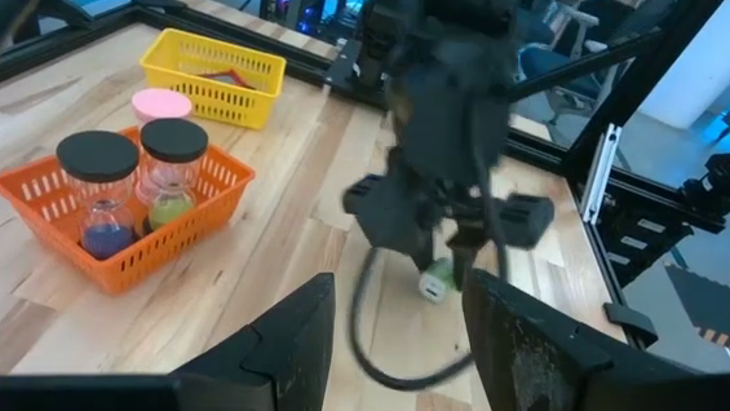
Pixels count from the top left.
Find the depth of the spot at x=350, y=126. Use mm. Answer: roughly 601 mm
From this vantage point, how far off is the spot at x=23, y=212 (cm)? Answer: roughly 28.6 cm
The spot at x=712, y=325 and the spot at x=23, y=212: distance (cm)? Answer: roughly 246.1 cm
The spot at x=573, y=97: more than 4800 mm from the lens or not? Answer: nope
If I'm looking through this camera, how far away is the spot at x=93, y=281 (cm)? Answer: roughly 31.0 cm
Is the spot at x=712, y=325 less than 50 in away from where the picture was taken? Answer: nope
